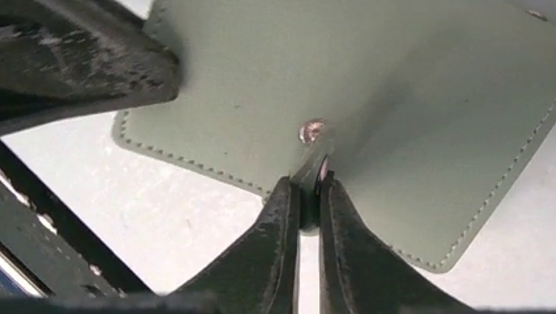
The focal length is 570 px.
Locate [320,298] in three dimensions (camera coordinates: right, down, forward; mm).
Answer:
(6, 19, 77)

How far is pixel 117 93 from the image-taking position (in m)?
0.142

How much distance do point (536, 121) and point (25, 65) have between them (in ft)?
0.416

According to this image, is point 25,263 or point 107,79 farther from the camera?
point 25,263

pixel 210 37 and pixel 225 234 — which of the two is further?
pixel 225 234

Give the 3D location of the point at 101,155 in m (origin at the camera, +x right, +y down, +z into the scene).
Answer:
(-0.069, -0.001, 0.231)

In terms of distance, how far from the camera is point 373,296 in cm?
7.7

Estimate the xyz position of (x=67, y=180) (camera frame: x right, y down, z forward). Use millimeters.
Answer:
(-88, 10, 246)

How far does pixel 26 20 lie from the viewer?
0.125m

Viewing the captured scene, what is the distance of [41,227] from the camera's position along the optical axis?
0.267 metres

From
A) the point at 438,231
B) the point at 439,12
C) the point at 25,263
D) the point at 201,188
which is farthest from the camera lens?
the point at 25,263

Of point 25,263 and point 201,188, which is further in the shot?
point 25,263

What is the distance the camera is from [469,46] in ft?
0.460

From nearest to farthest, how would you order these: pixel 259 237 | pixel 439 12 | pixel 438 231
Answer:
1. pixel 259 237
2. pixel 439 12
3. pixel 438 231

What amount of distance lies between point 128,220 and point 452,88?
15.4 centimetres

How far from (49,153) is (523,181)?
18.4cm

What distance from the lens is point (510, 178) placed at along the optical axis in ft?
0.495

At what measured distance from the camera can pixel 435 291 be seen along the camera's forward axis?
0.077 meters

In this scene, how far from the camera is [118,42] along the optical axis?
5.26 inches

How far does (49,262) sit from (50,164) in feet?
0.195

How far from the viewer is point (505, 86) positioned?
5.59 inches

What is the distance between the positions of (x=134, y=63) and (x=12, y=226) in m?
0.172
